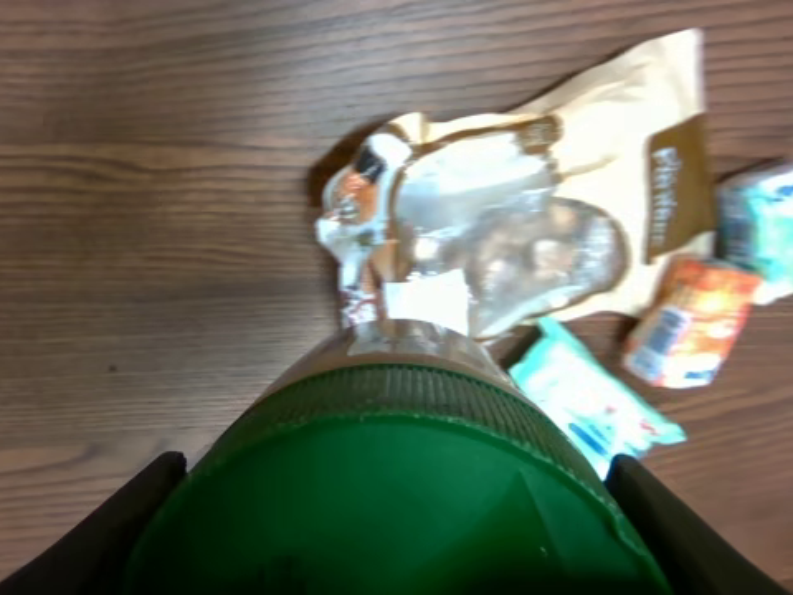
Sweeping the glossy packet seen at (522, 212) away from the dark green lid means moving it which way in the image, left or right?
right

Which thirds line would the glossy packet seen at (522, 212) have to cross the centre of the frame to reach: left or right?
left

